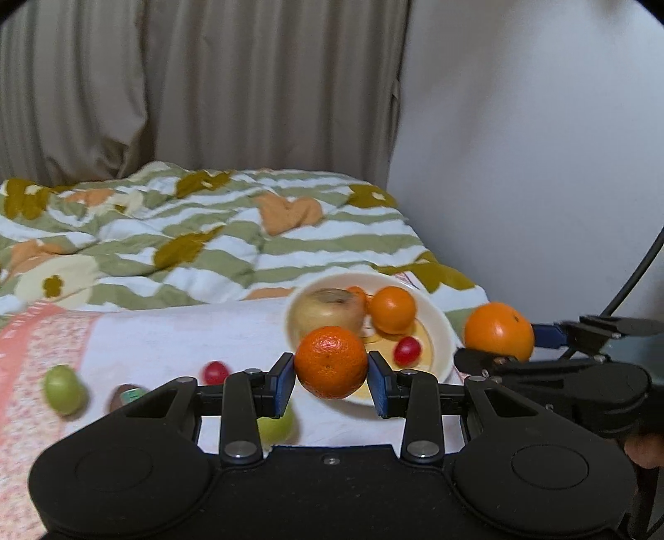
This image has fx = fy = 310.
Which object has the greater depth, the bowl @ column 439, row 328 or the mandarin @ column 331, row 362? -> bowl
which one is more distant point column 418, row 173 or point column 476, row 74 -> point column 418, row 173
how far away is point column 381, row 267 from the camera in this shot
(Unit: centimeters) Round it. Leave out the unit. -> 73
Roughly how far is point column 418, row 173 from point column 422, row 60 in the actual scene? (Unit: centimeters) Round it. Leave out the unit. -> 48
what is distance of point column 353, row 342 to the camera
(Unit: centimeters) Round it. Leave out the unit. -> 14
